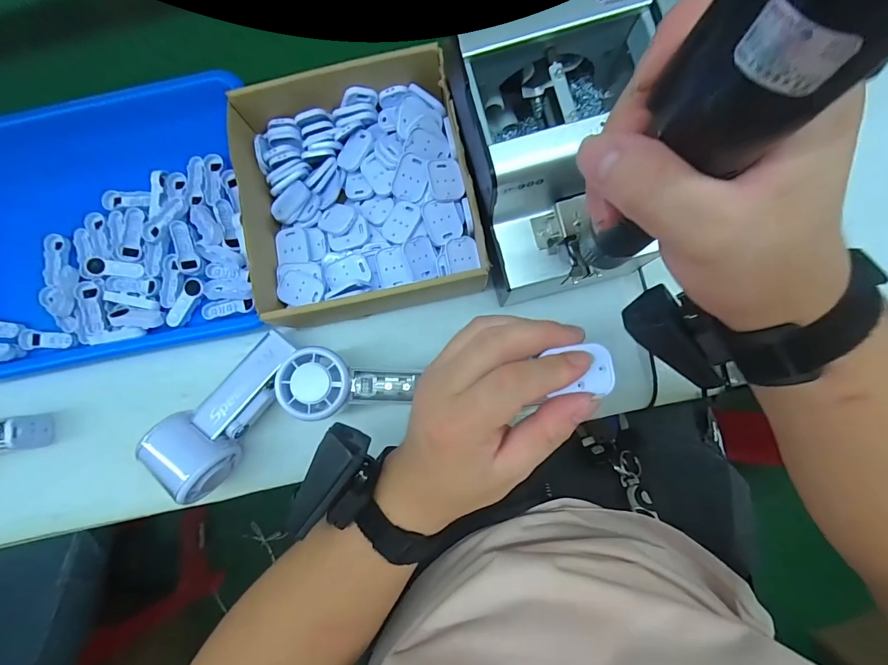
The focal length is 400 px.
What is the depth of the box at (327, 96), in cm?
35.3
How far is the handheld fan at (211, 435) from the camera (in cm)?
34.9
